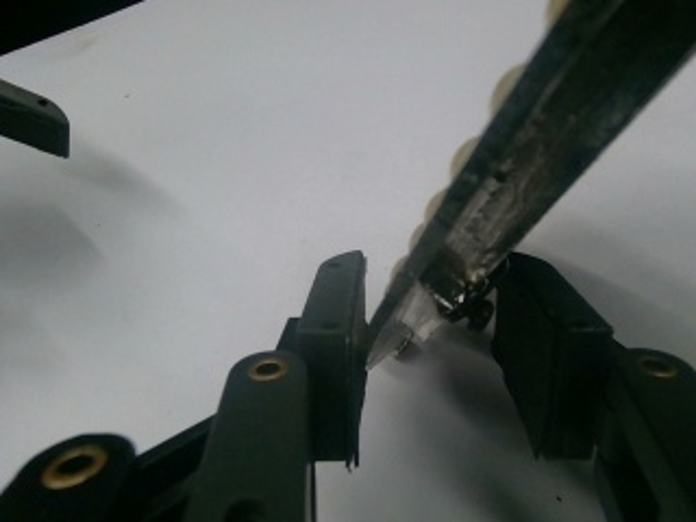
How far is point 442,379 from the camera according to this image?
0.15 m

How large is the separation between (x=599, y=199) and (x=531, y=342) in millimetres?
133

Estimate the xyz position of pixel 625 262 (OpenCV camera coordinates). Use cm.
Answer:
(10.1, 0.0, 16.3)

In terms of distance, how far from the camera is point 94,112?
0.990 ft

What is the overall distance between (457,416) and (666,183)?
135 mm

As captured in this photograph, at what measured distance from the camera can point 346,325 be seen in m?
0.07

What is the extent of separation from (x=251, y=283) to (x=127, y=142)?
14.1 centimetres

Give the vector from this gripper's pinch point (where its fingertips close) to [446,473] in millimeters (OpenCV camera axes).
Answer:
(8, 52, 17)

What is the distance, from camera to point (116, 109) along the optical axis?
29.9 centimetres

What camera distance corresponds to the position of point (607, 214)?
17.9cm

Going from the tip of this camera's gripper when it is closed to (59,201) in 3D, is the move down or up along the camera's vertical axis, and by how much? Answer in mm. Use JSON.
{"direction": "up", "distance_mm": 36}

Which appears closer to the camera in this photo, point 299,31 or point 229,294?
point 229,294

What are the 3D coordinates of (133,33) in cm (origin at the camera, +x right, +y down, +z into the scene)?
(-16.3, -17.5, 37.7)

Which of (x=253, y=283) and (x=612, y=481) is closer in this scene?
(x=612, y=481)

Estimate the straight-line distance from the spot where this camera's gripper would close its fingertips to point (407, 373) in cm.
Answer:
5.0

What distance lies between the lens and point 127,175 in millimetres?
251

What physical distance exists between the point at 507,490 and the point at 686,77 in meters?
0.23

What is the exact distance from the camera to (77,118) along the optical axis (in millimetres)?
299

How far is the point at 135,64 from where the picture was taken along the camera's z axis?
0.34m

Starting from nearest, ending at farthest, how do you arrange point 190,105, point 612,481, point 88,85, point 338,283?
point 612,481 < point 338,283 < point 190,105 < point 88,85

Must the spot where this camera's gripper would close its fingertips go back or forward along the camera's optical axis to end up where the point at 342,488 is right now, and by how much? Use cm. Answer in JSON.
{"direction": "forward", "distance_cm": 2.0}

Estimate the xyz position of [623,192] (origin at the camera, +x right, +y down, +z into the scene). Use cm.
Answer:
(11.4, -2.8, 18.5)

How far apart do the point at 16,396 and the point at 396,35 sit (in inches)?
11.14

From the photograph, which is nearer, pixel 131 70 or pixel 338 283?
pixel 338 283

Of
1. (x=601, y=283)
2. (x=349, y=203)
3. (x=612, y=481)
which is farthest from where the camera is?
(x=349, y=203)

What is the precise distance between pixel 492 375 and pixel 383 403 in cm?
3.5

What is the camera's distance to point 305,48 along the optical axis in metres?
0.32
